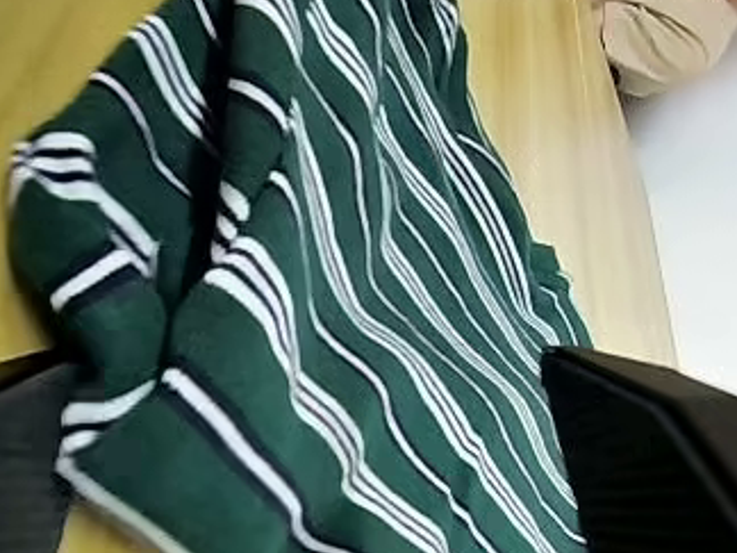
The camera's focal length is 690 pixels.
How far off is the striped hem at pixel (253, 394) from whoever took this picture in cm? No need to be exact. Tell me briefly.
12 cm or so.
Work out how far pixel (14, 351) is from the camera's viewpoint. In cm, please. No need to be exact. Answer in a sentence.
Pixel (14, 351) sits about 10 cm away.
Which one is deeper in the image, pixel (174, 96) or pixel (199, 344)? Answer in a sentence.
Pixel (174, 96) is more distant.
